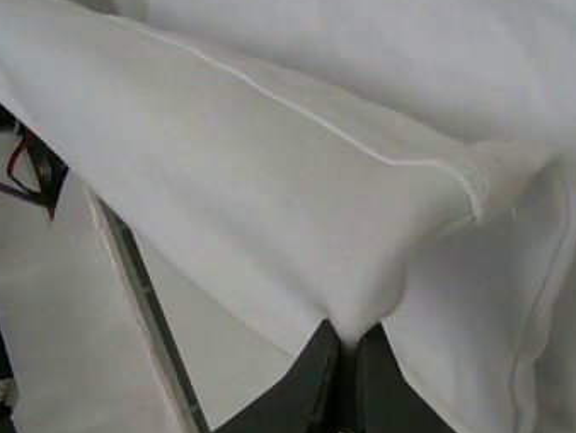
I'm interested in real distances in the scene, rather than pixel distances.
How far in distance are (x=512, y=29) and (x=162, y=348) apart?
14.54 inches

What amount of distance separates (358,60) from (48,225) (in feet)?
1.549

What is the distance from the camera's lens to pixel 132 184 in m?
0.222

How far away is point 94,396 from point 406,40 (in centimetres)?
50.4

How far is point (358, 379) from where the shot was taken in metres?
0.107

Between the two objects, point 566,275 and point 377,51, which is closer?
point 566,275

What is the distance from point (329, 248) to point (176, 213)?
6.7 centimetres

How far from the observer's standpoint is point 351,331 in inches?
5.19

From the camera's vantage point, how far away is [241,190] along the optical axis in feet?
0.591

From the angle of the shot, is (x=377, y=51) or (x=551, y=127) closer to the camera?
(x=551, y=127)

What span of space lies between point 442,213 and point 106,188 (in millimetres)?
129

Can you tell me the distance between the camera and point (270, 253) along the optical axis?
17.2 cm

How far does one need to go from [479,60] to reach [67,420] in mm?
656

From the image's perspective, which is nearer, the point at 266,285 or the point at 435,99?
the point at 266,285

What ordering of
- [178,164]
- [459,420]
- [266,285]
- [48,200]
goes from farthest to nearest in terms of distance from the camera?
[48,200] > [459,420] > [178,164] > [266,285]

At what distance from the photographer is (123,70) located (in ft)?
0.769

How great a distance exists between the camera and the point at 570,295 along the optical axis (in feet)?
0.631

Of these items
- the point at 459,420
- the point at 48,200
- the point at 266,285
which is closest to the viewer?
the point at 266,285

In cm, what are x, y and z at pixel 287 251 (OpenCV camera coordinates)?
(0.0, 0.9, 16.6)

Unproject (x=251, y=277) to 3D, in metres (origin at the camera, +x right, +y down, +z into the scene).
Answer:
(-0.009, 0.016, 0.181)

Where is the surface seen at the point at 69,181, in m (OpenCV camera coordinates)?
(-0.175, -0.027, 0.572)

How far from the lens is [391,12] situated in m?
0.232

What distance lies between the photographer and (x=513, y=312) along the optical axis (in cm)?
20.4
